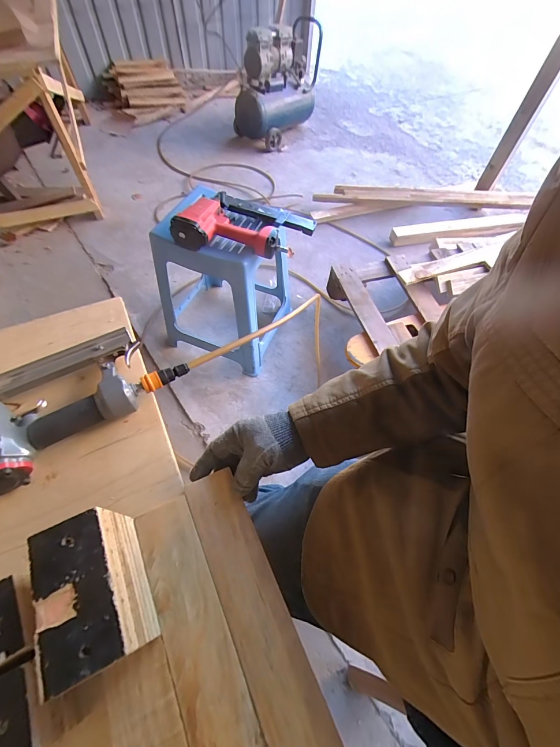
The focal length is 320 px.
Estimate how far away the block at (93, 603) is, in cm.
30.2
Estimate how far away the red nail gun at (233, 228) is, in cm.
86.0
